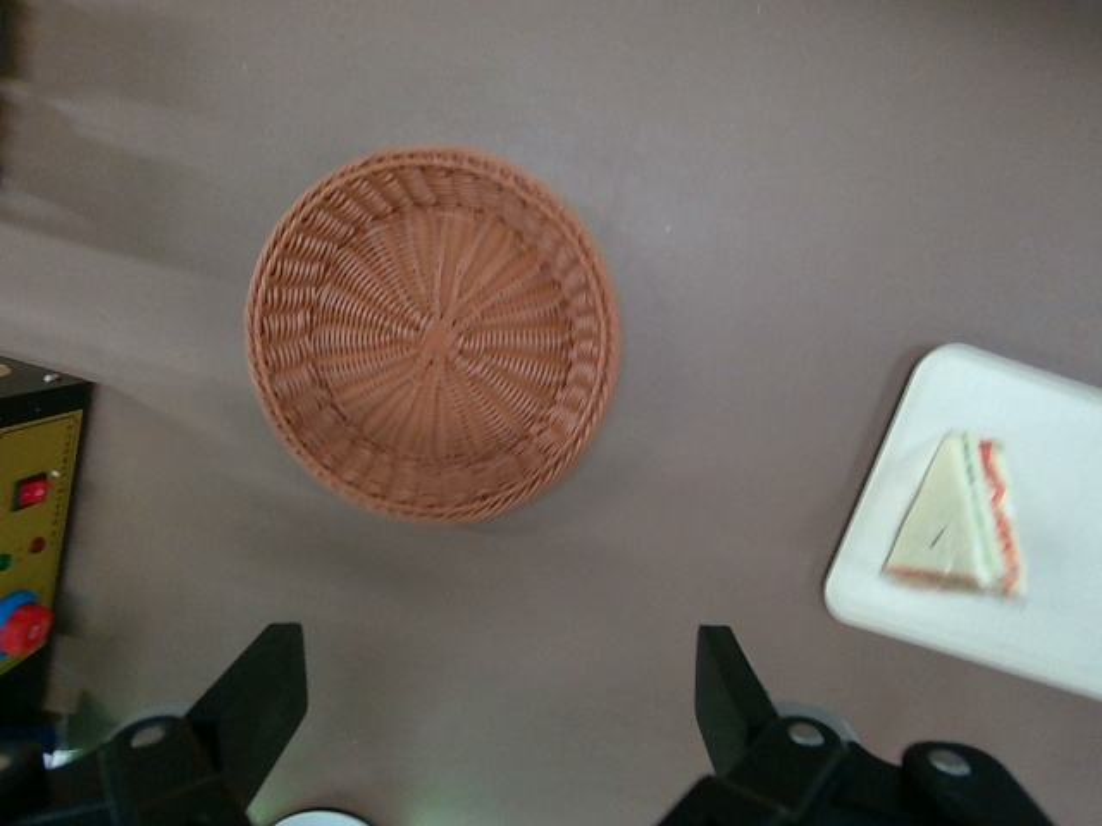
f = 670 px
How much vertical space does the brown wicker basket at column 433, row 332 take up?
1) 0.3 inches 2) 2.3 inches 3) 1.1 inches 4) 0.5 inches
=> 2)
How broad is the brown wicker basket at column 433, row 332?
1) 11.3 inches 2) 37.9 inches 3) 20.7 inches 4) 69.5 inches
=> 1)
